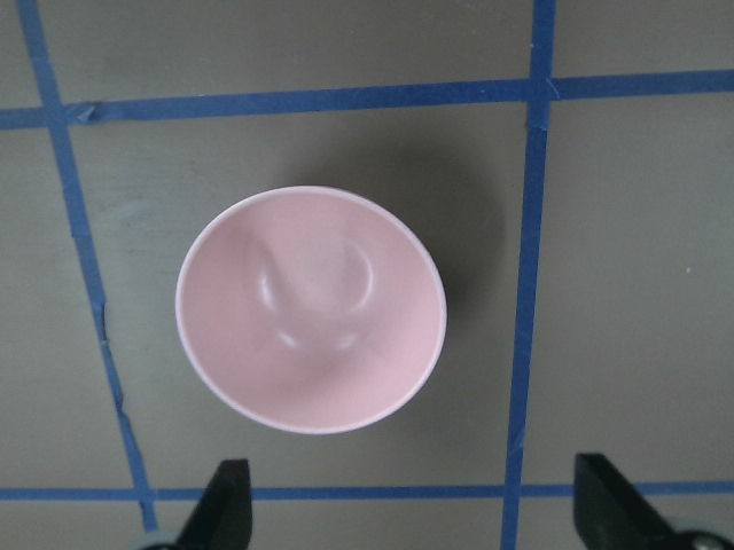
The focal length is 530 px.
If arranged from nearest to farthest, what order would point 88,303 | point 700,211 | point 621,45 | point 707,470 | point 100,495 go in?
point 621,45, point 700,211, point 88,303, point 707,470, point 100,495

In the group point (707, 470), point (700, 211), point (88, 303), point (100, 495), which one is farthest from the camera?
point (100, 495)

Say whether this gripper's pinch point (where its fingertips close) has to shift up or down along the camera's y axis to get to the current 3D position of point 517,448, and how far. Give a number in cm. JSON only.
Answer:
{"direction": "down", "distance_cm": 4.6}

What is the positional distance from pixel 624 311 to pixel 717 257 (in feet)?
0.17

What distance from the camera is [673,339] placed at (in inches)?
11.41

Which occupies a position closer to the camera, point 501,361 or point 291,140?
point 291,140

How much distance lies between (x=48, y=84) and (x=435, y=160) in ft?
0.63

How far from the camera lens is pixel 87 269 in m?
0.29

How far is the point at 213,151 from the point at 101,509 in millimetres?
254

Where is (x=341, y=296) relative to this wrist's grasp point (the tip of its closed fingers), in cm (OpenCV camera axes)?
(-2.7, -4.7, 12.7)

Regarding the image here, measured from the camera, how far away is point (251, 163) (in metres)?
0.27

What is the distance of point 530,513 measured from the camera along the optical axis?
0.34 m

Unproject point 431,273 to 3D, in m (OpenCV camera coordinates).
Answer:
(0.027, -0.001, 0.224)

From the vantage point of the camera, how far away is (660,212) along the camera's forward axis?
266 millimetres

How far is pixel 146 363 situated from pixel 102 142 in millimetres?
127

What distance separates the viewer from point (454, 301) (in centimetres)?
28.9

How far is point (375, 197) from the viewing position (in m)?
0.27

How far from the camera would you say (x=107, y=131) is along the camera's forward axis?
10.38 inches

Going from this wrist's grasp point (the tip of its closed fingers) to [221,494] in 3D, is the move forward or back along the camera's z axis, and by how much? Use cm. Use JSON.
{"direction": "back", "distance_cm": 3.6}

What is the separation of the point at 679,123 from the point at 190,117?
0.23 meters

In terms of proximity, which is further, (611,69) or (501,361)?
(501,361)

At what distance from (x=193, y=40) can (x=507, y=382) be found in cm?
24.1

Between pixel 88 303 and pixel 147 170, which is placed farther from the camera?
pixel 88 303

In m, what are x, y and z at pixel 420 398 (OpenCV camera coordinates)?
(0.030, 0.071, 0.312)

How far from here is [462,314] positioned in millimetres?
291

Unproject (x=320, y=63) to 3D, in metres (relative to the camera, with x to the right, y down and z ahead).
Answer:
(-0.022, -0.100, 0.249)

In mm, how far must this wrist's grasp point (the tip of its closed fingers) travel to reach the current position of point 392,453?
173
